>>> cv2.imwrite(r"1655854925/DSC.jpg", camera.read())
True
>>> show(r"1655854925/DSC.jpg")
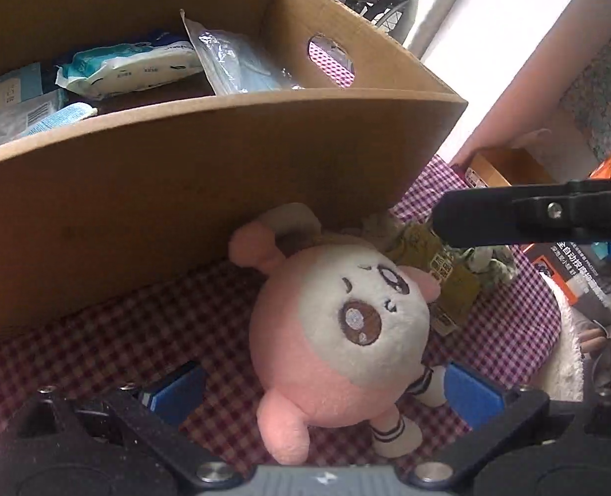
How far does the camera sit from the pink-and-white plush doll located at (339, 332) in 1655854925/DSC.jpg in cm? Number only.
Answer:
14.7
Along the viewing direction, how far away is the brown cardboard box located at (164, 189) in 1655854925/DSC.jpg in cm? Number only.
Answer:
14.5
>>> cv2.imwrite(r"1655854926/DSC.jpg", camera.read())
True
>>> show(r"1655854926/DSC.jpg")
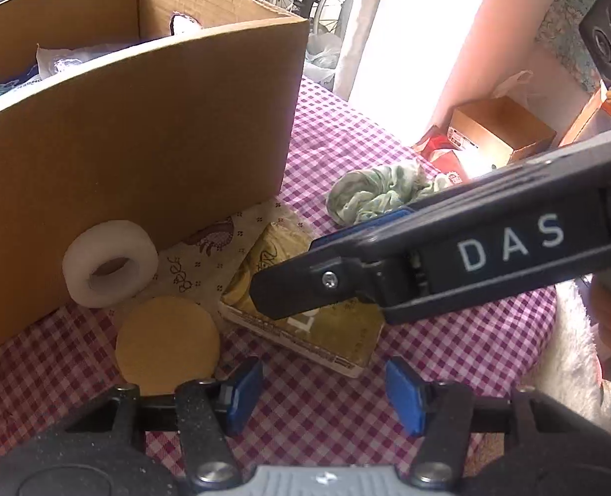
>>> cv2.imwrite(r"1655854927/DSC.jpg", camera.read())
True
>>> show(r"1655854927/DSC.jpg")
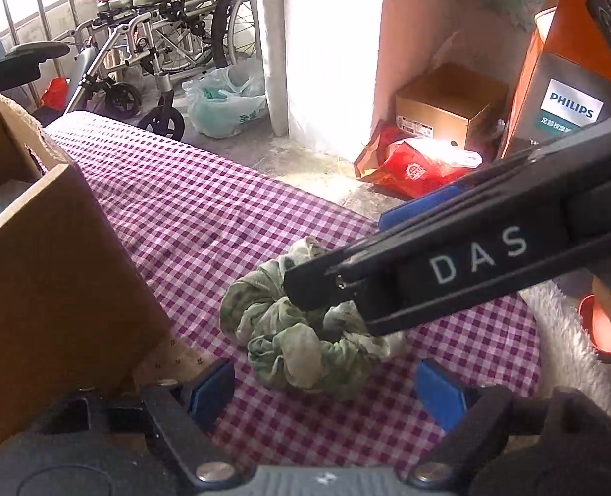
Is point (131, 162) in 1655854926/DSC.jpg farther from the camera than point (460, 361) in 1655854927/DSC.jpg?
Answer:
no
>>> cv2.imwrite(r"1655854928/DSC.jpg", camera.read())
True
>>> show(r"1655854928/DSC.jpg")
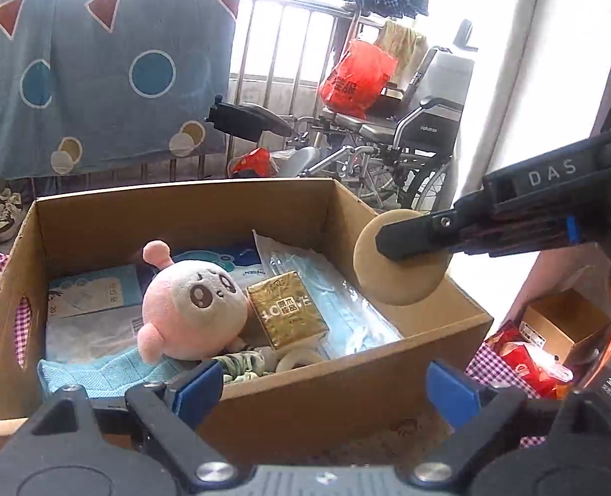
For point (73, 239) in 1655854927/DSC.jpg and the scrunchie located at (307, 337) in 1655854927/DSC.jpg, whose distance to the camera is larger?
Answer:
scrunchie located at (307, 337) in 1655854927/DSC.jpg
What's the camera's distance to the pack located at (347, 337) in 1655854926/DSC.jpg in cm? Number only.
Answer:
15.6
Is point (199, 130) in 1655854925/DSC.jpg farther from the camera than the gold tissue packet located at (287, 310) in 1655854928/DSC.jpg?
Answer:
no
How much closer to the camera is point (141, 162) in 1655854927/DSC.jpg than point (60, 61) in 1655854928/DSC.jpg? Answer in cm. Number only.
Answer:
87.2
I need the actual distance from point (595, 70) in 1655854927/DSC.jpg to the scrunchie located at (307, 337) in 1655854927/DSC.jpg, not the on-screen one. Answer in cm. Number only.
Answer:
59.0
